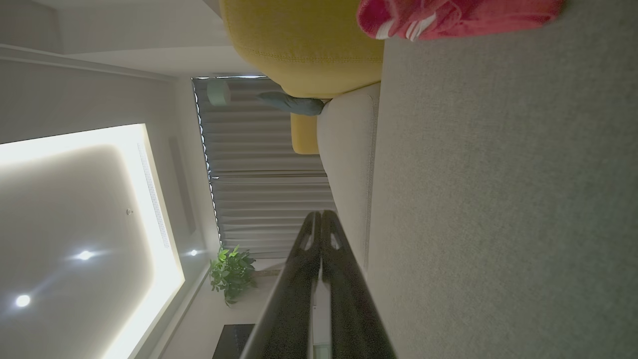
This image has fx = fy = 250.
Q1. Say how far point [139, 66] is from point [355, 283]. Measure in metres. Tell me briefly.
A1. Somewhere around 3.16 m.

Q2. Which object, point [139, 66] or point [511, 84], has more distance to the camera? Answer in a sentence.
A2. I think point [139, 66].

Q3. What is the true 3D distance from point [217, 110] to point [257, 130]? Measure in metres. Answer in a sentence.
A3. They're about 0.64 m apart.

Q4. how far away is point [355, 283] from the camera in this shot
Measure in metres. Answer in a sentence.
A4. I'd say 0.07 m.

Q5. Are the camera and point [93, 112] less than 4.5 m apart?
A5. Yep

